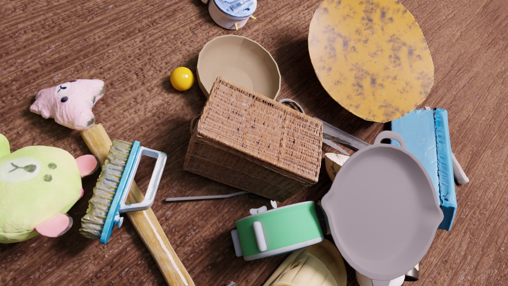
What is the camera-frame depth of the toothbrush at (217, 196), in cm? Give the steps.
Opposite edges: (163, 200), (259, 196)
Real span across the line of sight ≈ 15.3 cm
Span in pixels = √((259 - 163)² + (200 - 196)²) = 96 px
Focal length ≈ 360 px
Distance from the camera = focal length × real span / span in pixels = 360 × 15.3 / 96 = 57.4 cm
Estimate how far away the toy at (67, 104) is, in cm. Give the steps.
Opposite edges: (36, 94), (104, 94)
Real span across the line of sight ≈ 9.9 cm
Span in pixels = 104 - 36 = 68 px
Distance from the camera = focal length × real span / span in pixels = 360 × 9.9 / 68 = 52.4 cm
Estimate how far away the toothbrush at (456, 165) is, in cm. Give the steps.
Opposite edges: (424, 107), (465, 183)
Real span across the line of sight ≈ 18.9 cm
Span in pixels = √((465 - 424)² + (183 - 107)²) = 86 px
Distance from the camera = focal length × real span / span in pixels = 360 × 18.9 / 86 = 79.1 cm
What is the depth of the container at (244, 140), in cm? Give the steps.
Opposite edges: (192, 123), (320, 167)
Real span across the line of sight ≈ 21.1 cm
Span in pixels = √((320 - 192)² + (167 - 123)²) = 135 px
Distance from the camera = focal length × real span / span in pixels = 360 × 21.1 / 135 = 56.3 cm
